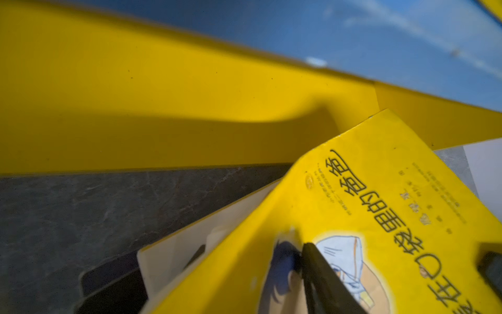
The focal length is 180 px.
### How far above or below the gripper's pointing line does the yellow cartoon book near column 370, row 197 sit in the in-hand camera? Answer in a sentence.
Jog 0.7 inches up.

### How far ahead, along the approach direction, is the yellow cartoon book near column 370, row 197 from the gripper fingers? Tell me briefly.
Estimated 0.9 inches.

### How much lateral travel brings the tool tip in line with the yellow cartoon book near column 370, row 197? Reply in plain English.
2.9 inches right to line up with the yellow cartoon book near column 370, row 197.

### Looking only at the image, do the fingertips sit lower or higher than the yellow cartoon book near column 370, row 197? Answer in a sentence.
In the image, the fingertips appear lower than the yellow cartoon book near column 370, row 197.

